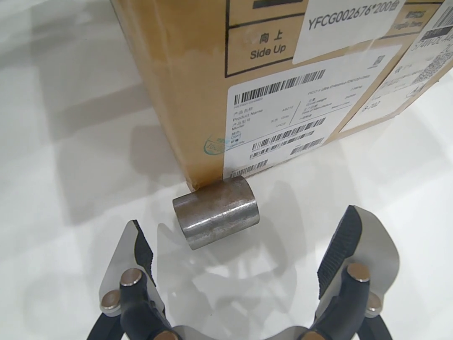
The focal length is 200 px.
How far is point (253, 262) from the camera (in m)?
0.162
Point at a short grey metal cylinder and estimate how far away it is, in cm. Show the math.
Location: (216, 218)
Endpoints: (179, 223), (252, 193)
Size in the image = √((252 - 179)² + (223 - 193)²) = 79 px
True size ≈ 5.2 cm
Depth = focal length × true size / size in the image = 200 × 5.2 / 79 = 13.2 cm
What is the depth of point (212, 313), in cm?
14.9
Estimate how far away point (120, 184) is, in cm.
16.8
